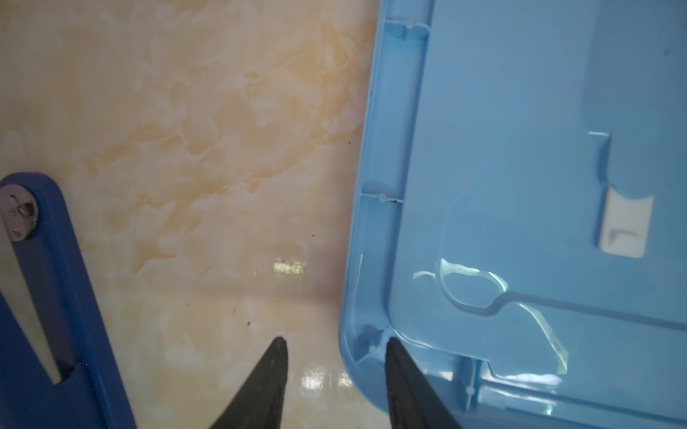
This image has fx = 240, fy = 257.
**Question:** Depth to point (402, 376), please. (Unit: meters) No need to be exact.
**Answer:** 0.07 meters.

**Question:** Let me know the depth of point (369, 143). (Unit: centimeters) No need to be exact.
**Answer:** 12 centimeters.

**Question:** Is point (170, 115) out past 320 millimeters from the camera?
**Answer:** No.

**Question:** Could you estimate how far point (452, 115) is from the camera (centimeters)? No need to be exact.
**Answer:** 11 centimeters.

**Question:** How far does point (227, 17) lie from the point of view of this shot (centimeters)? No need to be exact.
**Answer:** 13 centimeters.

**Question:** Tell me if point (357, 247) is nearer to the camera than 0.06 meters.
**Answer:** No.

